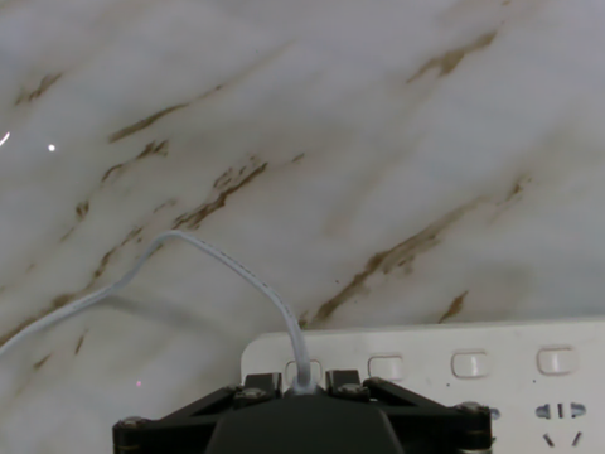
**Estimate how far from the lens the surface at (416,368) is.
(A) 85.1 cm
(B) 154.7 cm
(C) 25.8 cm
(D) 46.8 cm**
(C) 25.8 cm

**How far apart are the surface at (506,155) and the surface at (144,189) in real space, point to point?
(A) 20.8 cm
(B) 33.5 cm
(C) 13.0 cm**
(A) 20.8 cm

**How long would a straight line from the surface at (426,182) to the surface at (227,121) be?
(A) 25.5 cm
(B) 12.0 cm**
(B) 12.0 cm

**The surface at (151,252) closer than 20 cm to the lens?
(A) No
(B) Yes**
(A) No

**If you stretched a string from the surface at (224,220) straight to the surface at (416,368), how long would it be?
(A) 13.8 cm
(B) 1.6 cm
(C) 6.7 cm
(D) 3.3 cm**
(A) 13.8 cm

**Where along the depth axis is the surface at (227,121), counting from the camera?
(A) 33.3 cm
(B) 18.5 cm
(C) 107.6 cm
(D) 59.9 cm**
(A) 33.3 cm

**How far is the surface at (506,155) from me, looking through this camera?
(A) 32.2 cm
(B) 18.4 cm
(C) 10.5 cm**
(A) 32.2 cm

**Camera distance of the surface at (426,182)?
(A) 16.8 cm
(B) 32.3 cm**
(B) 32.3 cm

